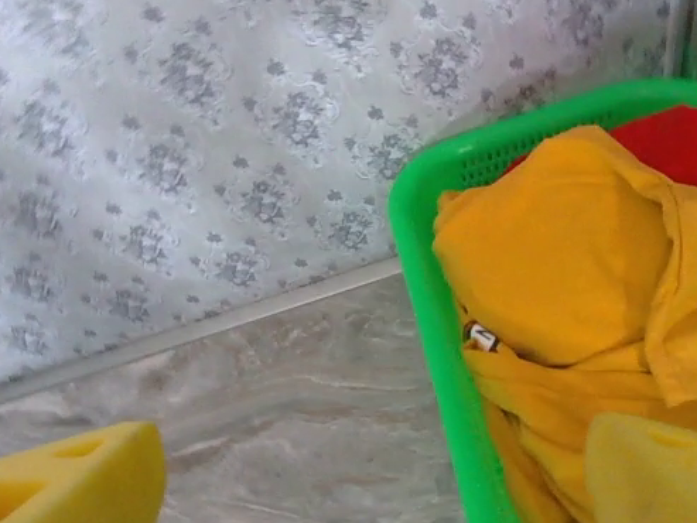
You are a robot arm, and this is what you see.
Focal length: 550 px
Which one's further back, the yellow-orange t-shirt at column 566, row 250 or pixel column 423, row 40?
Pixel column 423, row 40.

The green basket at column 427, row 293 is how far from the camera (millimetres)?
About 359 mm.

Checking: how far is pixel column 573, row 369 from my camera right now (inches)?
About 12.1 in.

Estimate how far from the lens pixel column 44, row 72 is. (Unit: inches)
About 14.7 in.

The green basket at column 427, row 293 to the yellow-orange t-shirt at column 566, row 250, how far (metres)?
About 0.090 m.

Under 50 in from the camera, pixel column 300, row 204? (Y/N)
Y.

